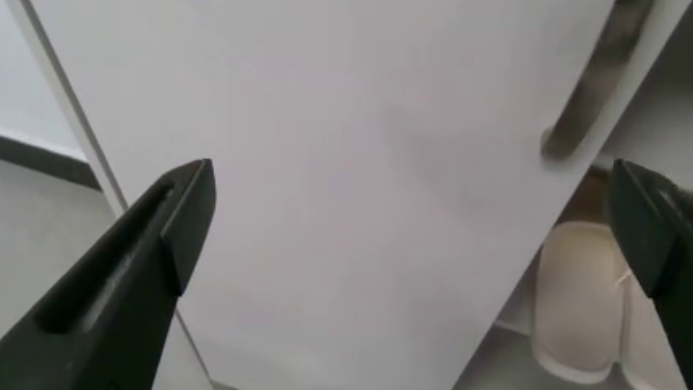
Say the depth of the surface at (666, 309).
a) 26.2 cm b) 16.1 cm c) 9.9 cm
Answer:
c) 9.9 cm
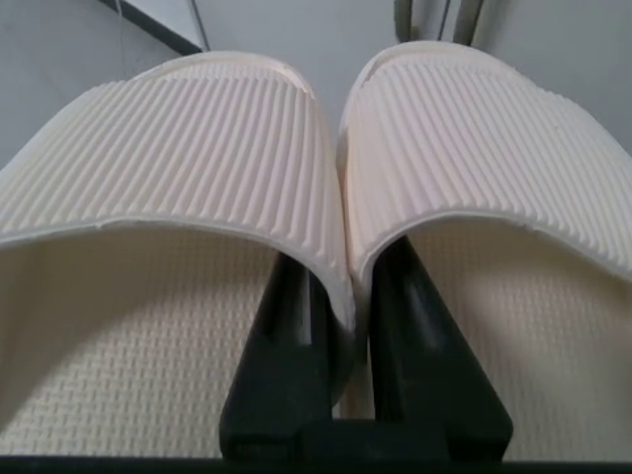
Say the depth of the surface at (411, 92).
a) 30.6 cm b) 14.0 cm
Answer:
b) 14.0 cm
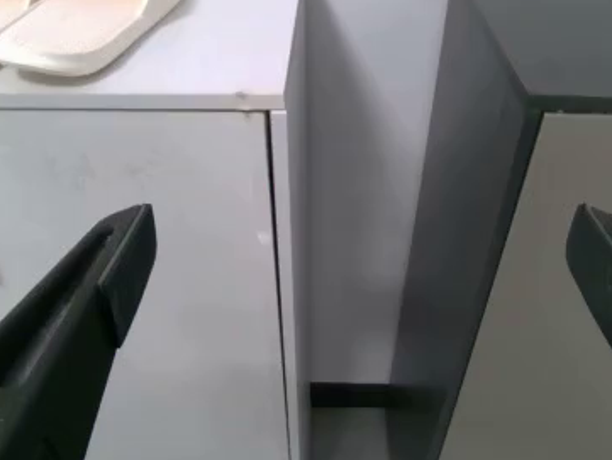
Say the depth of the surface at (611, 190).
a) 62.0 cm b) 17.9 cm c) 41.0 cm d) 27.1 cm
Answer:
c) 41.0 cm
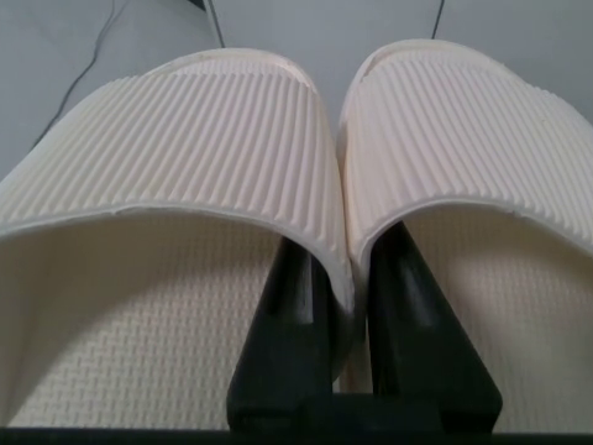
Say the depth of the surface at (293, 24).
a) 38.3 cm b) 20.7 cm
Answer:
a) 38.3 cm
